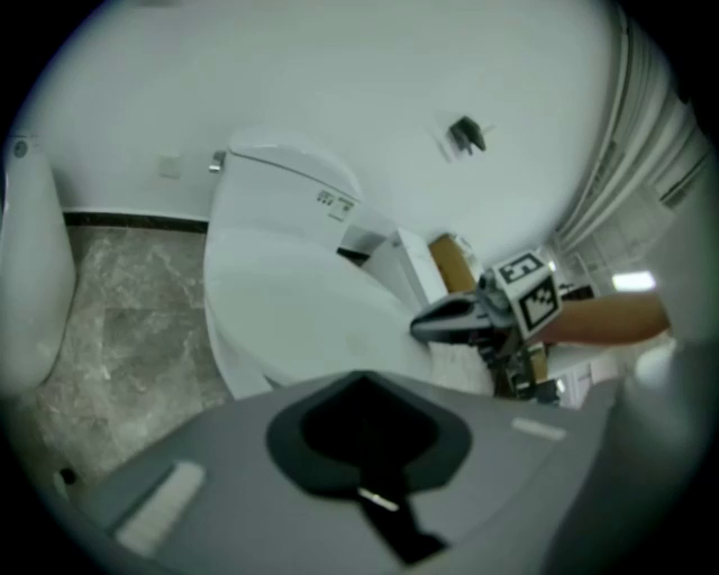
### Estimate depth: the spot at column 497, row 332. Give it in meters.
The spot at column 497, row 332 sits 0.173 meters from the camera.

### The spot at column 317, row 147 is how far from the spot at column 480, row 389? Give it in meters.
Taking depth into account, the spot at column 480, row 389 and the spot at column 317, row 147 are 3.321 meters apart.

### If you measured straight from the spot at column 396, row 186 to the spot at column 500, row 247 with a ruler, what would you get? Give it in meters.
The estimated distance from the spot at column 500, row 247 to the spot at column 396, row 186 is 2.458 meters.

### is the spot at column 457, row 204 nearer to camera compared to the spot at column 480, row 389
Yes or no?
Yes

### Checking: how far is the spot at column 317, row 147 from my camera right now? Give it in meters.
In this image, the depth of the spot at column 317, row 147 is roughly 0.334 meters.

### Give the depth of the spot at column 476, row 154 relative to the camera. Give it in meters.
The distance from the camera to the spot at column 476, row 154 comes out to 0.665 meters.

### How far does the camera sit from the spot at column 500, row 247? Give it in meters.
The distance between the lens and the spot at column 500, row 247 is 2.215 meters.

